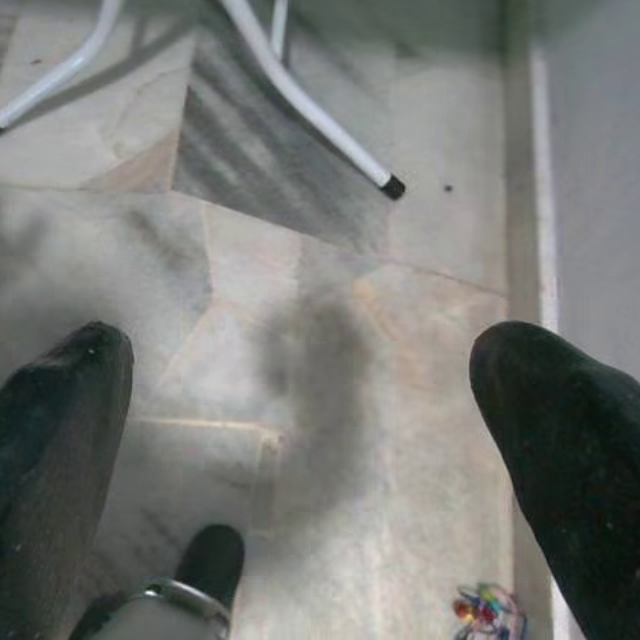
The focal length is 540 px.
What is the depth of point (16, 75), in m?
0.846
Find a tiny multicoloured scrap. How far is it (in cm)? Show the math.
Pixel: (479, 611)
Edges: (454, 611), (522, 611)
Span in pixels = 522 - 454 = 68 px
True span ≈ 7.7 cm
Distance = focal length × true span / span in pixels = 540 × 7.7 / 68 = 61.1 cm
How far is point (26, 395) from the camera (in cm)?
7.0
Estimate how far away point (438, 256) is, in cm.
76.8
